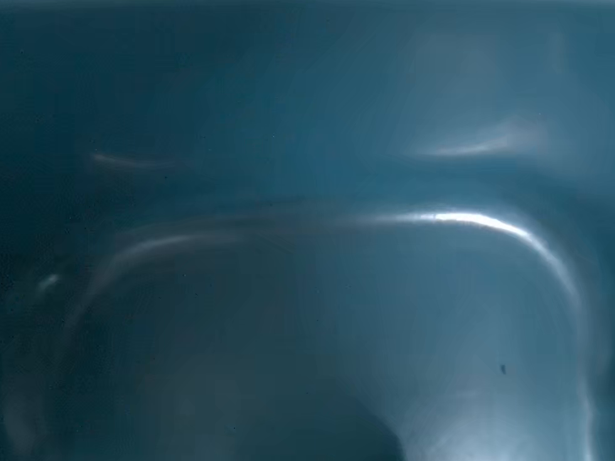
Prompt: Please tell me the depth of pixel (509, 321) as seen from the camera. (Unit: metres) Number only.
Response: 0.091

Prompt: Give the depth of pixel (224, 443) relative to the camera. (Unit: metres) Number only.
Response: 0.098

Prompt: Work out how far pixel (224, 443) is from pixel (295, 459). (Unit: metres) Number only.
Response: 0.016

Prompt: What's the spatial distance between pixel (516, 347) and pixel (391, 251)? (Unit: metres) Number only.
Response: 0.037

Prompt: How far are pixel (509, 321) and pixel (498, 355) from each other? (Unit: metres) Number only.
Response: 0.008

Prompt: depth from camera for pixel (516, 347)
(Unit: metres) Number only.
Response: 0.091

